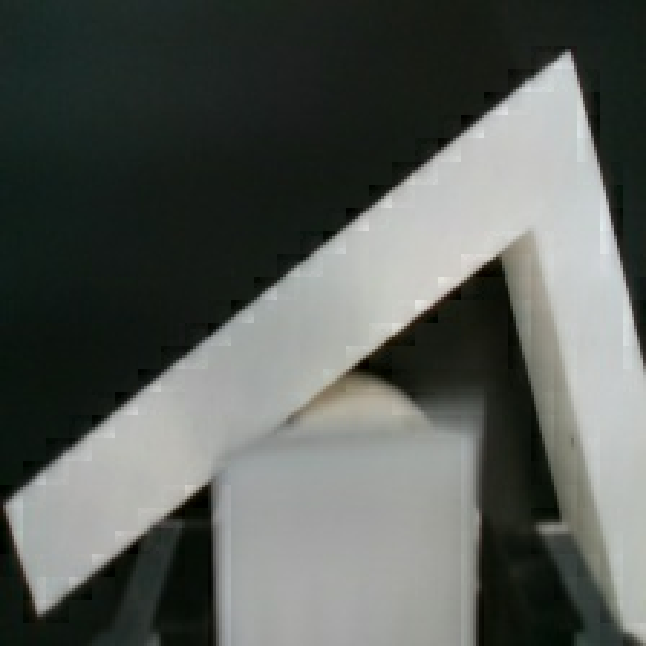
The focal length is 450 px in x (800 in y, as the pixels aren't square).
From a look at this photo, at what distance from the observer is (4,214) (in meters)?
0.155

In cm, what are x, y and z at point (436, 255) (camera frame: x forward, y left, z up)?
(12.5, -3.0, 1.0)

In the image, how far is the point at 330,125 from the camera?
0.154 m

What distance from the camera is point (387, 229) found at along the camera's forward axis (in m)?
0.124

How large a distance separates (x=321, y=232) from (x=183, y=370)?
5.4 cm

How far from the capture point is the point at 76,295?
157 mm

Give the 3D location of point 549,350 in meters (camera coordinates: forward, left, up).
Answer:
(0.134, -0.065, -0.005)

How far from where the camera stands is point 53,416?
159 mm

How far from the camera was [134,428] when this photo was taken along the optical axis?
12.7cm

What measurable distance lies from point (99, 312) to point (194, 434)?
0.054 meters

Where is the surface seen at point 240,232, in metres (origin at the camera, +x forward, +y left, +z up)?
(0.156, 0.030, 0.017)

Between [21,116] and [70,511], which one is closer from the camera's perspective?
[70,511]

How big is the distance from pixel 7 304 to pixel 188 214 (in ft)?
0.214

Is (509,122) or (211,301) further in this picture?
(211,301)

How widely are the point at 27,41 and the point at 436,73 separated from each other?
0.137 meters

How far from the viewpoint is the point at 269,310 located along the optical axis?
0.126 m

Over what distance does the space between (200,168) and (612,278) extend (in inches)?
5.00

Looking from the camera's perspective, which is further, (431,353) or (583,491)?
(431,353)

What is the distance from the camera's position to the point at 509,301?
0.156 meters

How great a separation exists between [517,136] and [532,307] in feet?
0.102

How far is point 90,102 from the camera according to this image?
153 millimetres
